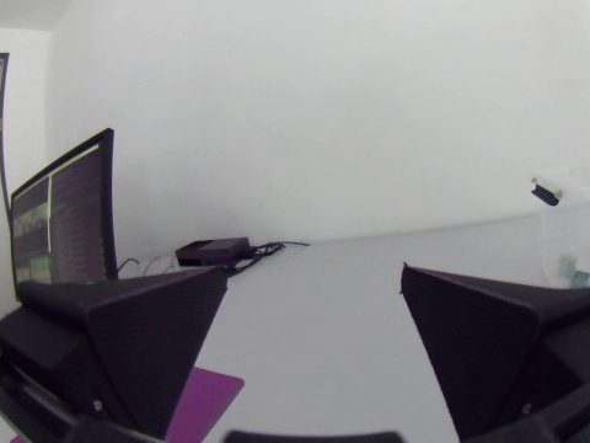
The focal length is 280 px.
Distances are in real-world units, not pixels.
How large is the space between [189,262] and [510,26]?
1.25m

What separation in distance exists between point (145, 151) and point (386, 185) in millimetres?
948

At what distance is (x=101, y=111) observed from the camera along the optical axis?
3.584 ft

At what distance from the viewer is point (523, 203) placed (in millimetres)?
602

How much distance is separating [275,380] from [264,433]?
89mm

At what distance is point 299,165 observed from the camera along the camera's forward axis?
81.2cm

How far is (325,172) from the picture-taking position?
790 mm

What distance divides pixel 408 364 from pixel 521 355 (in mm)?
303

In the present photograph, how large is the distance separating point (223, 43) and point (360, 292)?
2.850ft

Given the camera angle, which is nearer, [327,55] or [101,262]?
[101,262]

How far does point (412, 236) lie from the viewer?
71.4 cm

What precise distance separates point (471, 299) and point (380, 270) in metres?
0.54

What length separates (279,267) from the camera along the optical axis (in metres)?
0.73

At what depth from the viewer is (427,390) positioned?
238 millimetres

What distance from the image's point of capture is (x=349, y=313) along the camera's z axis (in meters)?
0.44

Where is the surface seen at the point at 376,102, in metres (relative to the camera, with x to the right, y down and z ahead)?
(0.220, -0.320, 0.683)

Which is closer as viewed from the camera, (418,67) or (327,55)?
(418,67)

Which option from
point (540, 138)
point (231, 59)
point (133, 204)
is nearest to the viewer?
point (540, 138)

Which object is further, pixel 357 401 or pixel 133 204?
pixel 133 204

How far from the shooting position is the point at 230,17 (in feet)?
2.46

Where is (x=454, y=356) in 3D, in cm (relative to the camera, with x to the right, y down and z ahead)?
(4.7, 4.2, 6.7)

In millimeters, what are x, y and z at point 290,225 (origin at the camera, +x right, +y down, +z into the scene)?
(-14, 14, 875)

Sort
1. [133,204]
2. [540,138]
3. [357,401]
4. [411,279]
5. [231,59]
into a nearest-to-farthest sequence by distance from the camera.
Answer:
[411,279] < [357,401] < [540,138] < [231,59] < [133,204]
